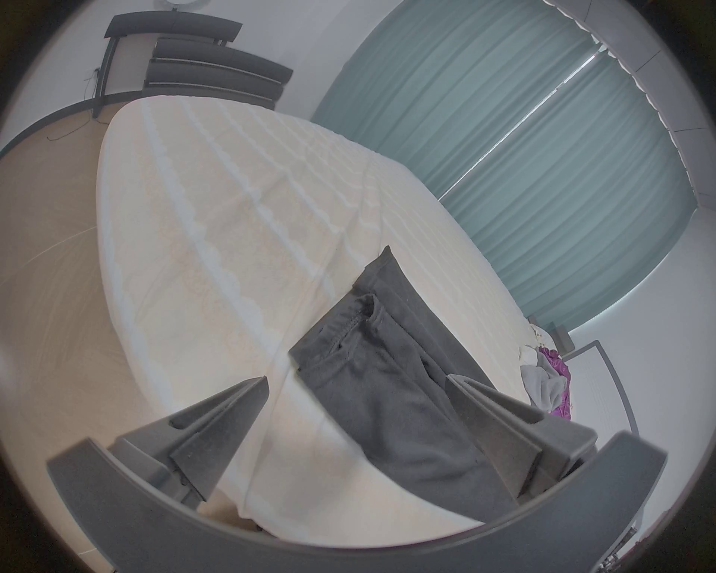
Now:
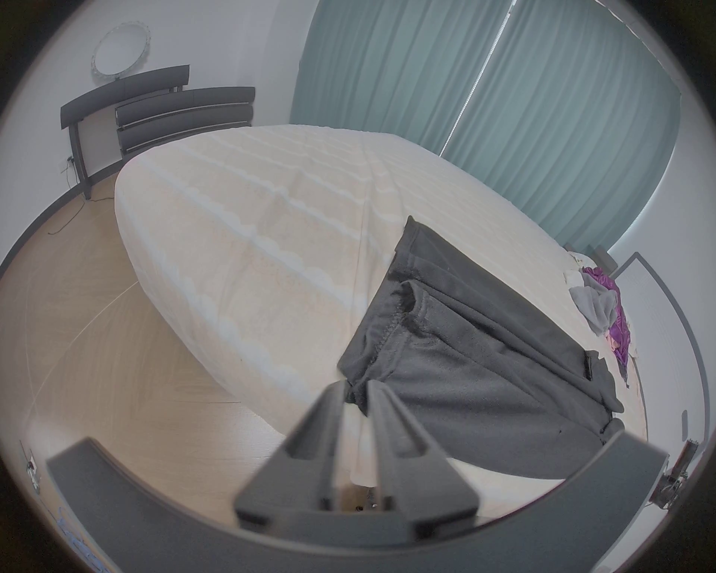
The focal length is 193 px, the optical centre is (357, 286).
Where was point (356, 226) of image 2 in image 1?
[317, 258]
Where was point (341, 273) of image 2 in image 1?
[276, 313]
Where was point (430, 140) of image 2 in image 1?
[436, 181]
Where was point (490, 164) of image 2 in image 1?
[483, 222]
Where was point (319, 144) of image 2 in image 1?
[323, 151]
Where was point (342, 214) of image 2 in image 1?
[308, 239]
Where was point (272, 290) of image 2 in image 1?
[194, 314]
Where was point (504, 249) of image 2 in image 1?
[468, 314]
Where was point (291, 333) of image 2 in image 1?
[198, 370]
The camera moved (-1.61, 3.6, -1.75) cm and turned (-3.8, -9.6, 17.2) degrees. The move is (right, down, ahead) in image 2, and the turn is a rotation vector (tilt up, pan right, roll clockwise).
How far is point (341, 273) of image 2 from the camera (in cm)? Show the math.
Match in image 1: (276, 313)
Lens distortion: small
Without the rotation = (276, 313) rotated by (3.8, 9.6, -17.2) degrees = (321, 316)
Disparity in y = 316 - 273 = 43 px
Pixels from centre = 316 - 286 = 30 px
Depth = (focal length * move down - pixels from centre * move ahead) / disparity = (193 * 3.6 - 30 * (-1.75)) / 43 = (694.8 - (-52.5)) / 43 = 747.3 / 43 = 17.4 cm
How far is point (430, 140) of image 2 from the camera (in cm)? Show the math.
Match in image 1: (436, 181)
Lens distortion: too large to triangulate
Depth: about 129.4 cm
